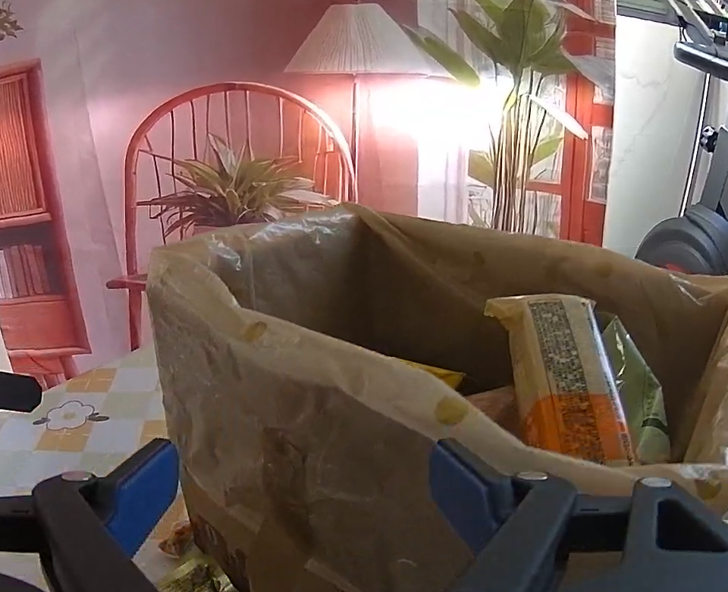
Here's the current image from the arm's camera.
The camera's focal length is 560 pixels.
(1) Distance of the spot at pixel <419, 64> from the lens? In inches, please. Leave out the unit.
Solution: 35.2
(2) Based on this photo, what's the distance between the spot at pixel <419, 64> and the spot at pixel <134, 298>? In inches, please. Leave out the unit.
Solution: 26.1
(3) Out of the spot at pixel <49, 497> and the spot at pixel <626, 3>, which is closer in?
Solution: spot at pixel <49, 497>
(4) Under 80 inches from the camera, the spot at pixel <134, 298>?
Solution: yes
